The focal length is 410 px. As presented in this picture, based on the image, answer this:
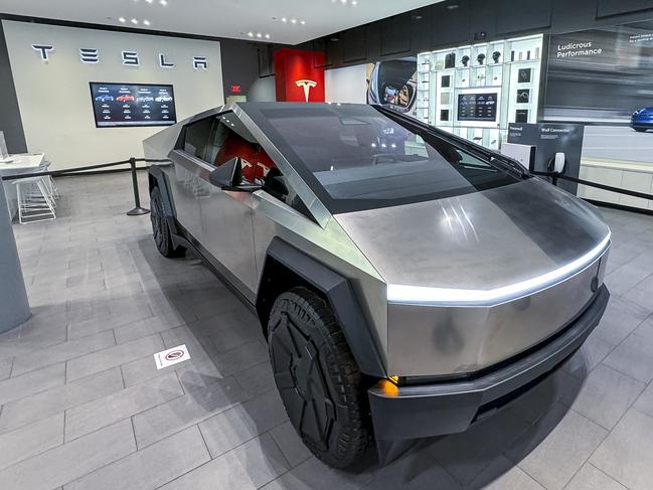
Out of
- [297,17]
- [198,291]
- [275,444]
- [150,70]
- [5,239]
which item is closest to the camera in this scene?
[275,444]

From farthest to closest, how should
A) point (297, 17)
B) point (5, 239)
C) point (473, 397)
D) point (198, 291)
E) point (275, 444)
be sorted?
1. point (297, 17)
2. point (198, 291)
3. point (5, 239)
4. point (275, 444)
5. point (473, 397)

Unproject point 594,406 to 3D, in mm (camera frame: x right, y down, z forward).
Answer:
(1113, 673, 1721)

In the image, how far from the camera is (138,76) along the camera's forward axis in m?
9.55

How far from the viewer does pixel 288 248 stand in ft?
4.79

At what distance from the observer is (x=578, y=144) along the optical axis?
4520 mm

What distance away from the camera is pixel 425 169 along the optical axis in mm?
1776

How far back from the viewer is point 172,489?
4.49 ft

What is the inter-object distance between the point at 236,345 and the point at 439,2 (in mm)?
6919

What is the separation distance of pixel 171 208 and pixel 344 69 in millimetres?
8074

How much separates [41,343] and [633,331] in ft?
10.9

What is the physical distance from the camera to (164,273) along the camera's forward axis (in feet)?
10.8

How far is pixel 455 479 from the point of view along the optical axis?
1.38m

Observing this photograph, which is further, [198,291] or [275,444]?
[198,291]

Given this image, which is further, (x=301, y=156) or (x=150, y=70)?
(x=150, y=70)

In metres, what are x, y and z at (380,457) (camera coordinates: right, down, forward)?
(0.16, 0.62, 1.21)

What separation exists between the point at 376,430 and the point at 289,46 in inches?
455

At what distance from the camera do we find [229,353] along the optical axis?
7.12 ft

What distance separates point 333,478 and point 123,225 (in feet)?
14.2

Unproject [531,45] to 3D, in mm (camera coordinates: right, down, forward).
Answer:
(3080, -2989, 6211)

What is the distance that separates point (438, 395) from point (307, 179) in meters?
0.81

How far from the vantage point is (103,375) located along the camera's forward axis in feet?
6.61

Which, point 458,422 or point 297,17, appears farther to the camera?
point 297,17
